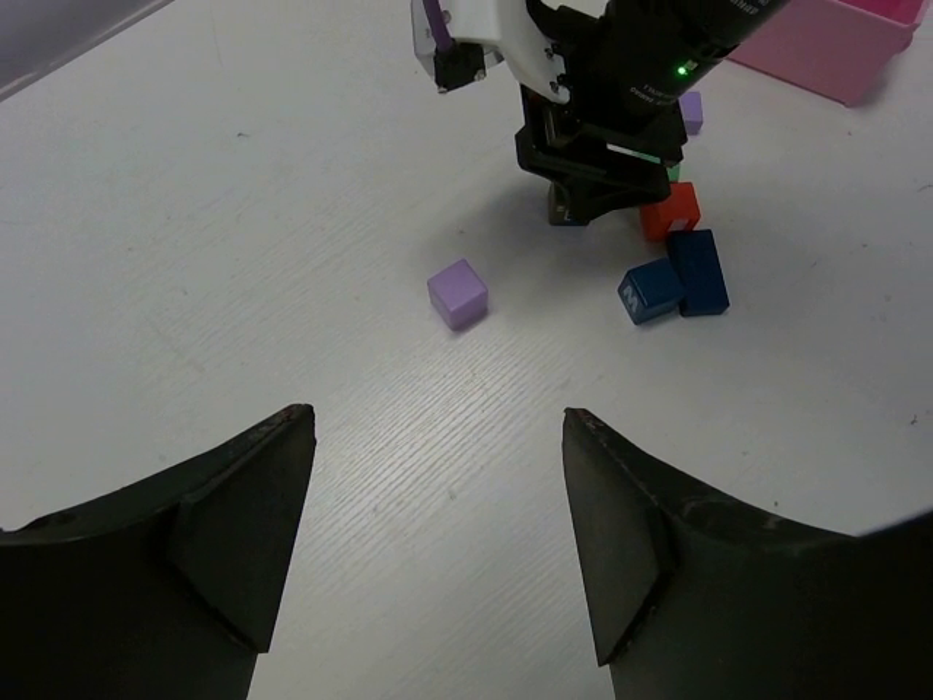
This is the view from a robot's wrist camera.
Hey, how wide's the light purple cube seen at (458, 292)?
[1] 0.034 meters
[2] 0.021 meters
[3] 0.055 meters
[1] 0.034 meters
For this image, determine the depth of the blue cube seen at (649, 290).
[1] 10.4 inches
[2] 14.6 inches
[2] 14.6 inches
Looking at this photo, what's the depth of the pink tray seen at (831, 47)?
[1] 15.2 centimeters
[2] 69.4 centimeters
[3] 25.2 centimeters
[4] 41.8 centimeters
[4] 41.8 centimeters
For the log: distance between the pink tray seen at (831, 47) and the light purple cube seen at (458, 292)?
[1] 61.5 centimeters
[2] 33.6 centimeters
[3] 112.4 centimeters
[2] 33.6 centimeters
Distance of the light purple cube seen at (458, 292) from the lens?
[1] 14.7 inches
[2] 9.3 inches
[1] 14.7 inches
